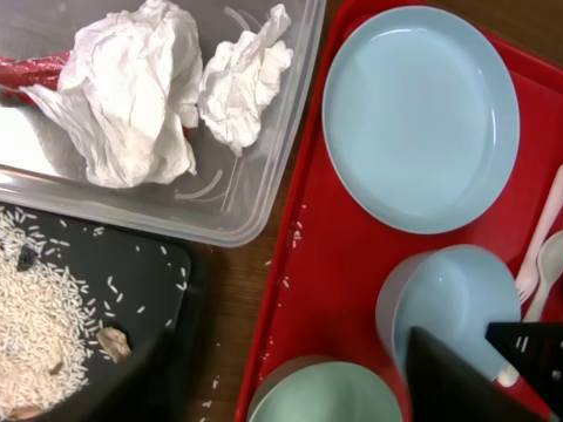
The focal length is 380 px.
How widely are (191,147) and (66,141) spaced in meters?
0.08

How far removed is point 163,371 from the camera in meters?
0.08

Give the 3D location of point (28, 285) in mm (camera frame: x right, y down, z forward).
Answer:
(-166, 49, 255)

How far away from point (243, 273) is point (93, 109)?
15.1 centimetres

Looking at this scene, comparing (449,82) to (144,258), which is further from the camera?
(449,82)

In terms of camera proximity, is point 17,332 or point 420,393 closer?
point 420,393

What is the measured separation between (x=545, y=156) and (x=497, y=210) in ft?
0.26

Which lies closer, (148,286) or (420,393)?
(420,393)

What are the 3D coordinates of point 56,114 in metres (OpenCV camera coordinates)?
(-0.128, -0.055, 0.221)

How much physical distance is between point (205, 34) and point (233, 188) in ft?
0.37

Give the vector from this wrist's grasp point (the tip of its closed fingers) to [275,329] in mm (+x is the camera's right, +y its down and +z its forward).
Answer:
(-8, 59, 201)

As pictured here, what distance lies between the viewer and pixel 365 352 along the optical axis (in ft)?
1.03

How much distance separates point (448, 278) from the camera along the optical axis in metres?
0.32

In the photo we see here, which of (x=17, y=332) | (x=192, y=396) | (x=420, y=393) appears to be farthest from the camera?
(x=192, y=396)

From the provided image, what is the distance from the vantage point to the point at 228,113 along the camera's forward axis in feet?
0.82

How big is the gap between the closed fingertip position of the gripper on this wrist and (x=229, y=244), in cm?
9.7

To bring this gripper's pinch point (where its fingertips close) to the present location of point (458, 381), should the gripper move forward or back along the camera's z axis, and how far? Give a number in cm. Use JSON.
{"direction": "back", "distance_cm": 3.1}

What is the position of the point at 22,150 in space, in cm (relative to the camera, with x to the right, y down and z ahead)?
(-16.9, -4.0, 25.4)

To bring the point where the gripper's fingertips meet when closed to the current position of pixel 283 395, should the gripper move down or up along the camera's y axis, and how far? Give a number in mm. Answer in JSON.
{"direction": "down", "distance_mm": 89}

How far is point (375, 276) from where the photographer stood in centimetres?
31.7

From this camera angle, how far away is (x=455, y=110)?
331 mm

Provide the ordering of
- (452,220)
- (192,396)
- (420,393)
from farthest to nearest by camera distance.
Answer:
(452,220) > (192,396) > (420,393)

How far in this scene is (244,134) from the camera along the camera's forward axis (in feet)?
0.80

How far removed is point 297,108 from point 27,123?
18.4 centimetres

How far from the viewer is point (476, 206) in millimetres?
320

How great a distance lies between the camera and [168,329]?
27.8 cm

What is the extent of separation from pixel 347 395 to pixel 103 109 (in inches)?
9.71
